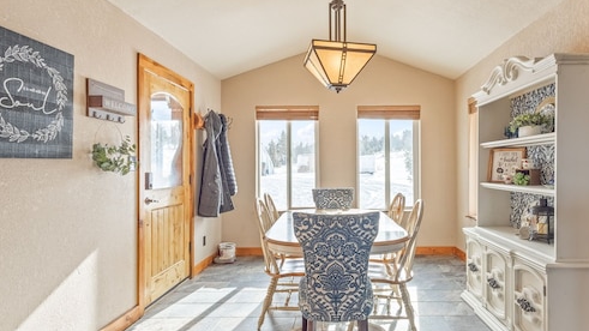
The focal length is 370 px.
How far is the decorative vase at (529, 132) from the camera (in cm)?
263.3
